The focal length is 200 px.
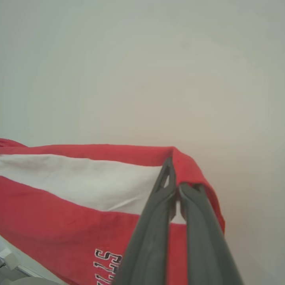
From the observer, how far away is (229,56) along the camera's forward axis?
0.690ft

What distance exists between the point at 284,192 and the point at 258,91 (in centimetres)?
12.2

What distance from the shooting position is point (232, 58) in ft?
0.684

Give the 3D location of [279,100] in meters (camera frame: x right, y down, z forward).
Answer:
(0.143, -0.047, 0.185)

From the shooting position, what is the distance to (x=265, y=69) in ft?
0.619

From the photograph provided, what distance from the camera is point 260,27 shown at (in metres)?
0.187

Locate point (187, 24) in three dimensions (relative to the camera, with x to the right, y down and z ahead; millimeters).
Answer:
(54, -142, 238)

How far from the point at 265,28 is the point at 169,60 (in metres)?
0.114

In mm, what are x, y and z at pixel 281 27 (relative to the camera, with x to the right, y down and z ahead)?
(134, -114, 173)

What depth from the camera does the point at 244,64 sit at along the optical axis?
203 mm

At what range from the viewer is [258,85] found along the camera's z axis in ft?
0.647

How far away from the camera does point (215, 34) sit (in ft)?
0.719

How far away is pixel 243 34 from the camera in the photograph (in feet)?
0.649

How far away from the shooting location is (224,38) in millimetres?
214
